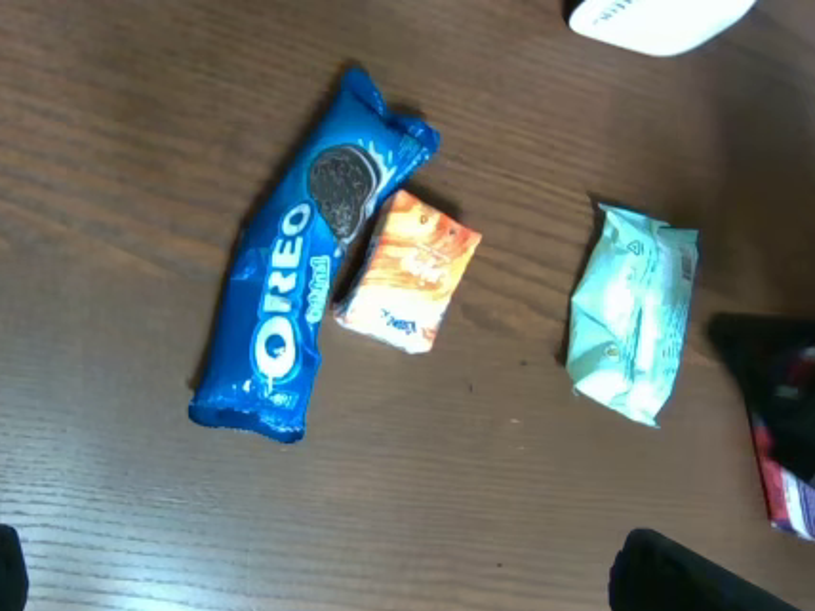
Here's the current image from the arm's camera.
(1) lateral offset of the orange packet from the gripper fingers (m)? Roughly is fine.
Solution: Right by 0.05 meters
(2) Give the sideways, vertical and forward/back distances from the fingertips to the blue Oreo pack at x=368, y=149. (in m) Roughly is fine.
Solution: Right by 0.03 meters; up by 0.02 meters; forward by 0.24 meters
